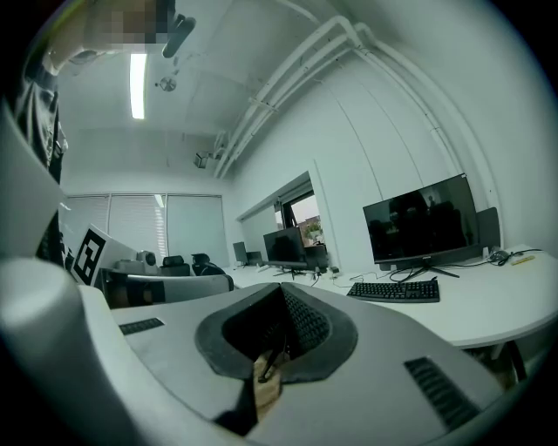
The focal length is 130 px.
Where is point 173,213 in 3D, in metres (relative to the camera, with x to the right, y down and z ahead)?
(-2.110, -0.099, 2.208)

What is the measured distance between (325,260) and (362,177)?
0.756m

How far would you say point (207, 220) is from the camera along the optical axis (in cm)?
259.5

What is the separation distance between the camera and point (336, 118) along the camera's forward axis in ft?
3.391

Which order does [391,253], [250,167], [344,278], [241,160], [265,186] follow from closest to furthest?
[391,253], [344,278], [265,186], [250,167], [241,160]

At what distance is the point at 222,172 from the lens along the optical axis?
2.730 meters

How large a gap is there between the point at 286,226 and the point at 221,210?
169.7 centimetres

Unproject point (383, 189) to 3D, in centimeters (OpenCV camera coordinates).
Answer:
(75.7, -21.6, 81.4)

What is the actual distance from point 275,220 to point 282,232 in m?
0.782

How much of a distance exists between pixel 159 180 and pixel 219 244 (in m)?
1.866

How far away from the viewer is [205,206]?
8.624 feet

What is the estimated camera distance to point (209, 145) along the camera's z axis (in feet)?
9.399

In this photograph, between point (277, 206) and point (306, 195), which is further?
point (277, 206)

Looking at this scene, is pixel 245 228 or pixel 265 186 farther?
pixel 245 228

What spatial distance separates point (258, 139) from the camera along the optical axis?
212.4 centimetres

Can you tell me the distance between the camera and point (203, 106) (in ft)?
6.015

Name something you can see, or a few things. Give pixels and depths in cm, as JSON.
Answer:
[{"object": "keyboard", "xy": [395, 290], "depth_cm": 45.0}]

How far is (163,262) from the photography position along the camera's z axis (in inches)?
65.08
